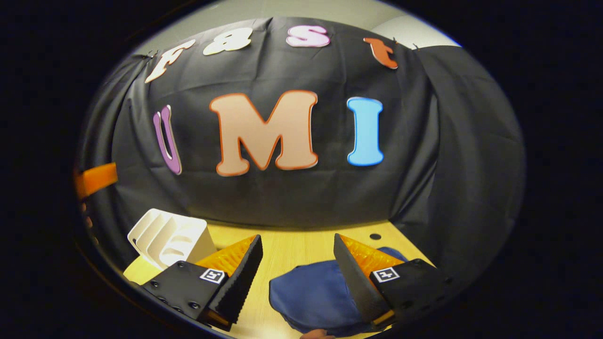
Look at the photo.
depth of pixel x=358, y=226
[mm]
It's 575 millimetres away.
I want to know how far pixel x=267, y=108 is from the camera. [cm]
It's roughly 39.8 centimetres from the lens.
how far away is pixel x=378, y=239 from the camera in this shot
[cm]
47.5 centimetres from the camera.
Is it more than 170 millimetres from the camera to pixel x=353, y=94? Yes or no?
Yes.
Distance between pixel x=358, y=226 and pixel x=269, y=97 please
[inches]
My estimate is 25.2 inches.
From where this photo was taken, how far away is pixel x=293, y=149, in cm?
I'd say 44.3 centimetres.
